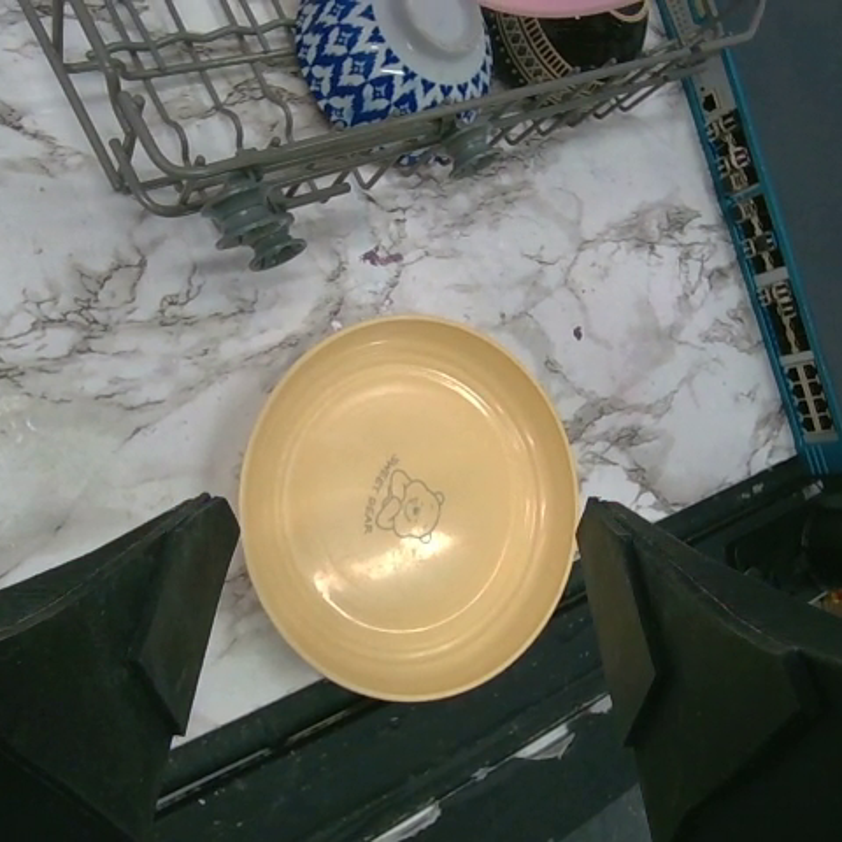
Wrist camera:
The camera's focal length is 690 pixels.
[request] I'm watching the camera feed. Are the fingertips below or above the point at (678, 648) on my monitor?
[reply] above
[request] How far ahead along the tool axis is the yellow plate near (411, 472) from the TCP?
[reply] around 14.6 cm
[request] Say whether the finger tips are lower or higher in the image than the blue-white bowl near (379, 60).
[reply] lower
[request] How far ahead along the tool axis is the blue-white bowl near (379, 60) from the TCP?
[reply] around 28.3 cm
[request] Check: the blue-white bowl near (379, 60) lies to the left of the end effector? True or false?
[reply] true
